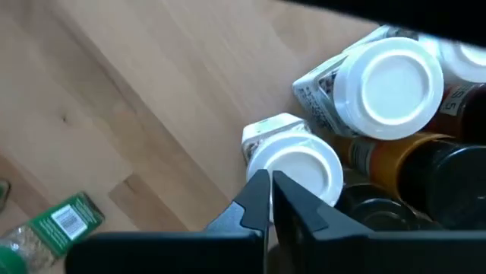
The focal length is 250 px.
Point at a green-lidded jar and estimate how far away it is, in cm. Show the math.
Position in the image: (39, 240)
Edge pixels: (36, 216), (59, 257)
Size in the image = √((59 - 36)² + (257 - 216)²) = 47 px
True size ≈ 4.1 cm
Depth = focal length · true size / size in the image = 250 · 4.1 / 47 = 21.8 cm
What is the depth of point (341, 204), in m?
0.133
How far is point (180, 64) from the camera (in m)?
0.207
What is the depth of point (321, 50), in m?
0.205
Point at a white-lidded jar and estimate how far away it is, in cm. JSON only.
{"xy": [373, 90], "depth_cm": 10.4}
